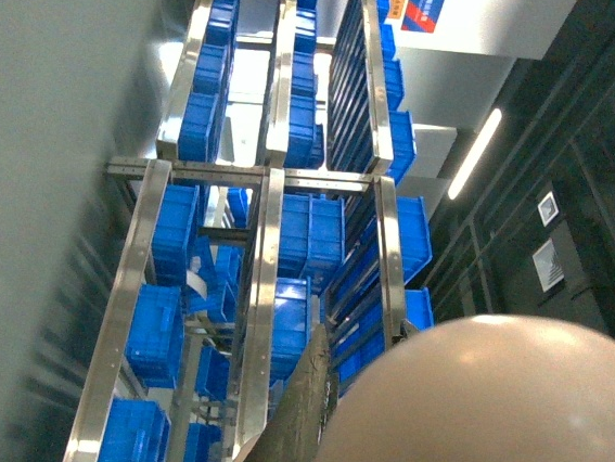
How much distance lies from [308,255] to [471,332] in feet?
6.175

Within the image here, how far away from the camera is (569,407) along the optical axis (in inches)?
2.33

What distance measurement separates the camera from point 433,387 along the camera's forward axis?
0.218ft

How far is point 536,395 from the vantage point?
61 mm

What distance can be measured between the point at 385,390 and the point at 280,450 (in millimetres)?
20

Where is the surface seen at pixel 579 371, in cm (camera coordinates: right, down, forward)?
(4.1, 2.1, 6.3)

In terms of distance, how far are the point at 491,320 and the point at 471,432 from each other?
0.075ft

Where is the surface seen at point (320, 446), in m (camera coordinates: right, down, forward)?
(0.002, 0.037, 0.073)

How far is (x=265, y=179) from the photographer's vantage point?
84.95 inches

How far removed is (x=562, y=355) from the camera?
0.065 meters

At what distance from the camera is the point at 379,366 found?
78 mm

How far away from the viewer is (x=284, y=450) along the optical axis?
72mm

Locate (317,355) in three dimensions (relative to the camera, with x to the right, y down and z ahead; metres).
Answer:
(0.002, 0.025, 0.086)

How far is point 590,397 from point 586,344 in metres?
0.010

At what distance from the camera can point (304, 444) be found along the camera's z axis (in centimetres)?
7.3

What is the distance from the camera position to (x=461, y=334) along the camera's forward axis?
0.073 m
